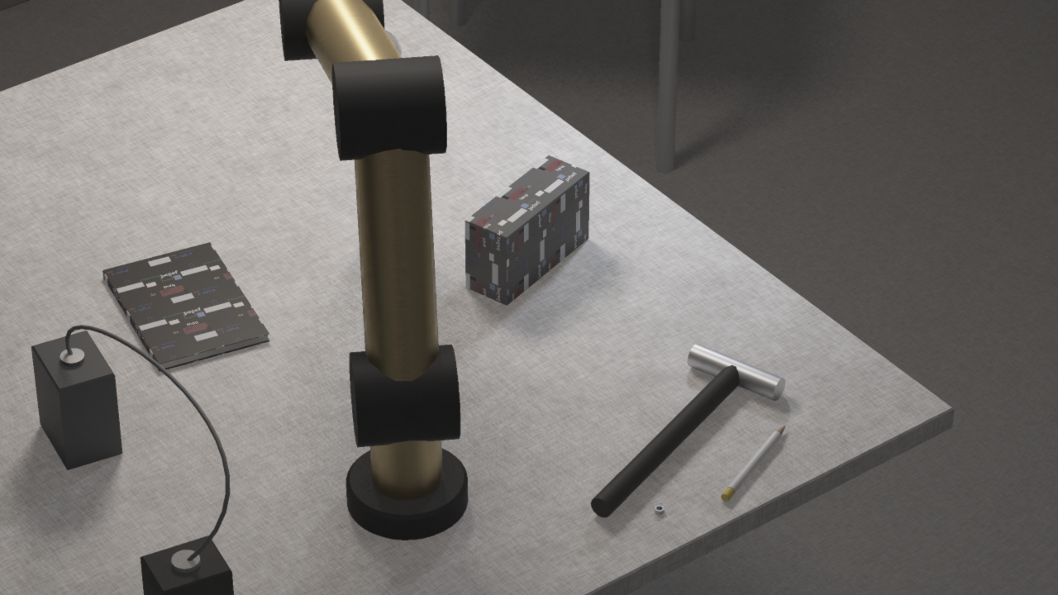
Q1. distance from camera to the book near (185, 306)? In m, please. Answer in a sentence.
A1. The estimated depth of the book near (185, 306) from the camera is 3.64 metres.

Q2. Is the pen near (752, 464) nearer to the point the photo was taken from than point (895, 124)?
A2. yep

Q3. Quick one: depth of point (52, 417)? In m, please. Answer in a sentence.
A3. As far as I can tell, point (52, 417) is 3.42 metres from the camera.

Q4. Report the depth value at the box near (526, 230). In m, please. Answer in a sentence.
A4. Measured from the camera, the box near (526, 230) is 3.63 metres away.

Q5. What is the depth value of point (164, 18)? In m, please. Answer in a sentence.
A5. Point (164, 18) lies at roughly 5.34 metres from the camera.

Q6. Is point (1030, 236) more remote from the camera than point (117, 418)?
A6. yep

